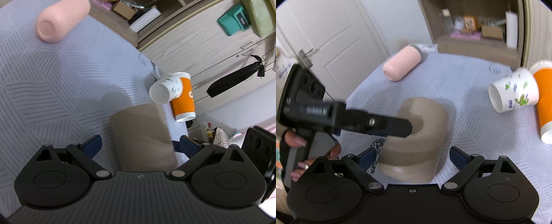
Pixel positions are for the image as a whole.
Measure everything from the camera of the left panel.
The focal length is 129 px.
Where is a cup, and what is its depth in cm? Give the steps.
Pixel: (172, 86)
Opposite edges: (160, 77), (171, 100)
Apparent size = sqrt((171 - 160)**2 + (100 - 77)**2) = 25 px
Physical size ~ 5.9 cm
Distance = focal length * physical size / apparent size = 129 * 5.9 / 25 = 30.4 cm
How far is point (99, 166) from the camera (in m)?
0.066
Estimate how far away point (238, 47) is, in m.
0.533
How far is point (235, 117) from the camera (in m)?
1.080
